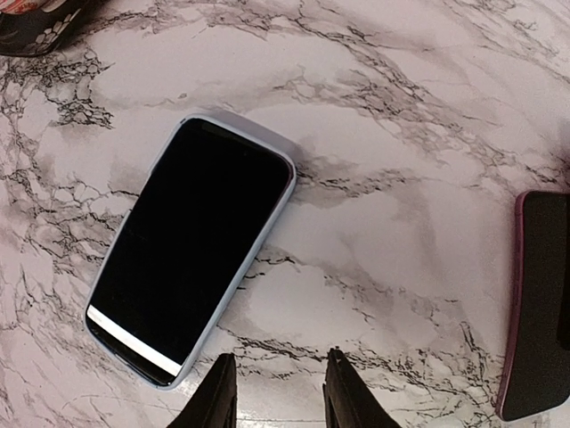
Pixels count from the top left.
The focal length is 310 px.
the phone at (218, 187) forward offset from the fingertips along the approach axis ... 8.5 centimetres
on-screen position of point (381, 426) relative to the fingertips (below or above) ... below
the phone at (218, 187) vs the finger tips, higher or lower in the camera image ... higher
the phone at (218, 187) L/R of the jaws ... left
